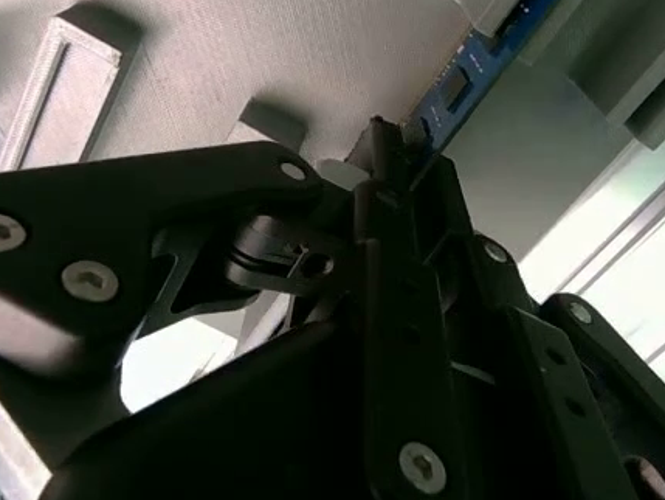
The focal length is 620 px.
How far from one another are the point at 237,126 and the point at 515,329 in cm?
8.5

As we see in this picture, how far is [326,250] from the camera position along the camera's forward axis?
4.34 inches

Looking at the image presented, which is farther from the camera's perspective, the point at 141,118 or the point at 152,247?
the point at 141,118

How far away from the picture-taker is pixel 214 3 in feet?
0.470

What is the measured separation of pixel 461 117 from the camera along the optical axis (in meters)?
0.130

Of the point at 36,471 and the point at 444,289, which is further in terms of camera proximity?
the point at 444,289

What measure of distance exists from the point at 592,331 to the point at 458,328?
2.7 centimetres

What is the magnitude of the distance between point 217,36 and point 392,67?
44mm

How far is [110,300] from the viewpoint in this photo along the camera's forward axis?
0.246ft

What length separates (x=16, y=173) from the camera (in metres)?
0.085

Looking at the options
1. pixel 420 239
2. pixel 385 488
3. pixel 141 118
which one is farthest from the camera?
pixel 141 118

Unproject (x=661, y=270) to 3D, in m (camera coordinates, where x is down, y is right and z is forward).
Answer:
(0.006, 0.101, 0.185)

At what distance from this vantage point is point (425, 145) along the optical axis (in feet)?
0.470

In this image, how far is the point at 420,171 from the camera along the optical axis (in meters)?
0.139

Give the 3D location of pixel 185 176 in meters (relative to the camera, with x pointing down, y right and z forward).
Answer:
(-0.012, -0.024, 0.101)

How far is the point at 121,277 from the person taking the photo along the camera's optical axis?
0.079 m

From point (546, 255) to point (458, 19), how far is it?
0.259ft

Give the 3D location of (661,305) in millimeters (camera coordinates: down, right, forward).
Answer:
(18, 105, 192)

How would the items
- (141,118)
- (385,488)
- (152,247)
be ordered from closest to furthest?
1. (385,488)
2. (152,247)
3. (141,118)

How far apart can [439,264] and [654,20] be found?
72mm

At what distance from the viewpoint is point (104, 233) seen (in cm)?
8.3

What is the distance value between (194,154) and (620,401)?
0.281 feet

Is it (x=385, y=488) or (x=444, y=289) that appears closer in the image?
(x=385, y=488)
